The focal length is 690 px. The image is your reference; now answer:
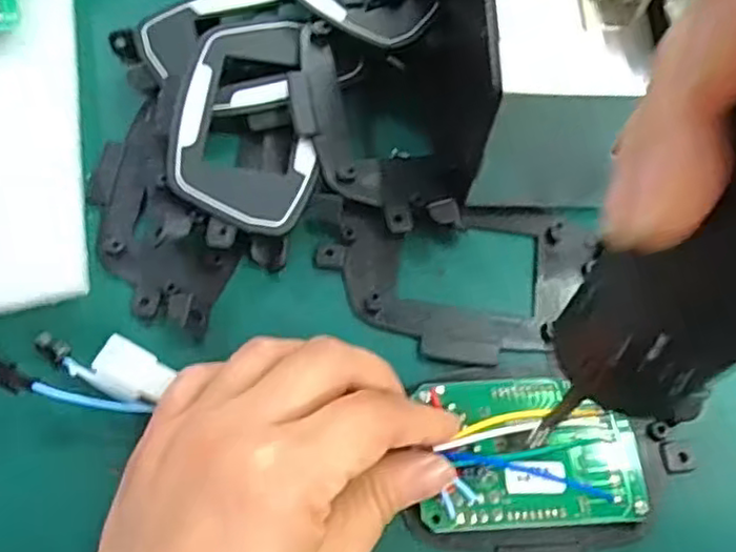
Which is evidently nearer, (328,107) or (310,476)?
(310,476)

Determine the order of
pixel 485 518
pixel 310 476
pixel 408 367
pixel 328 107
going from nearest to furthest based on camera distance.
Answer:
pixel 310 476 < pixel 485 518 < pixel 408 367 < pixel 328 107

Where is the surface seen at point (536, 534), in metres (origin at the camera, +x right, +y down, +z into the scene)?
(0.056, 0.087, 0.237)

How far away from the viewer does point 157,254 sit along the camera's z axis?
0.889 ft

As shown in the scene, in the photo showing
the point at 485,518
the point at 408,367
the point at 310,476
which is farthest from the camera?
the point at 408,367

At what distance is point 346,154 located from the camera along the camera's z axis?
0.922ft

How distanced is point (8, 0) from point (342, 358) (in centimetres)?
23.4

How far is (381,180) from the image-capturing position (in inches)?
10.99

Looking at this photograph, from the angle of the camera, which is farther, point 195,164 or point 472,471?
point 195,164

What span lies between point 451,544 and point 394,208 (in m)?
0.12

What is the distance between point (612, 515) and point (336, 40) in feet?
0.70

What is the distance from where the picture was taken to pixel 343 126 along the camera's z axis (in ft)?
0.94

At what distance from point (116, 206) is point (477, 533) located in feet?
0.61

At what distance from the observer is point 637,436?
24.8 centimetres

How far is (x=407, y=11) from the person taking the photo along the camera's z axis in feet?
1.00

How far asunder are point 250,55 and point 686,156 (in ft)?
0.74

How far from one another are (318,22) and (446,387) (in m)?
0.16

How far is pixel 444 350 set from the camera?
0.26m

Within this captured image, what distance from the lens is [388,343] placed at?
0.26m

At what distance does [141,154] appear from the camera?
11.26 inches

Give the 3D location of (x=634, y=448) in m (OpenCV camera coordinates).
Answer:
(0.092, 0.060, 0.245)

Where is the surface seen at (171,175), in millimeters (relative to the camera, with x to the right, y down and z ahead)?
(-77, -40, 270)

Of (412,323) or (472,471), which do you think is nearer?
(472,471)
